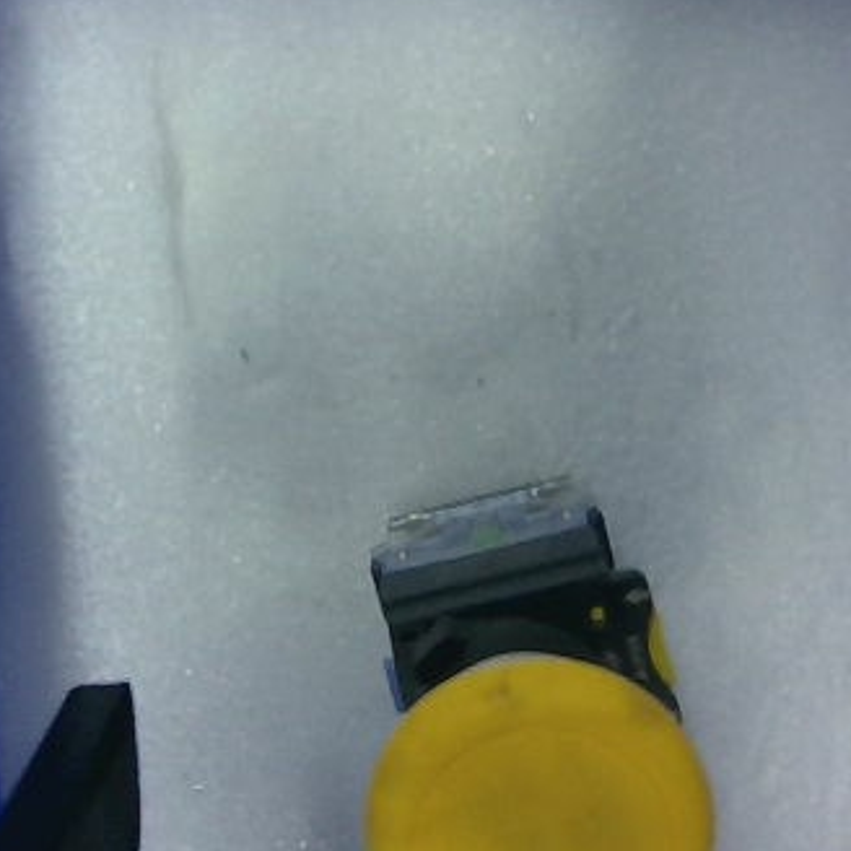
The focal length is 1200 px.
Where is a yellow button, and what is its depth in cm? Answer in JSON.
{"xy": [535, 779], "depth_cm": 12.8}
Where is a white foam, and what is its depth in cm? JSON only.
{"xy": [338, 234], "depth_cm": 20.0}
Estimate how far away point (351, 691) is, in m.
0.209
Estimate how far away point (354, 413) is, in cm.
20.3
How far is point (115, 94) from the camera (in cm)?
19.8
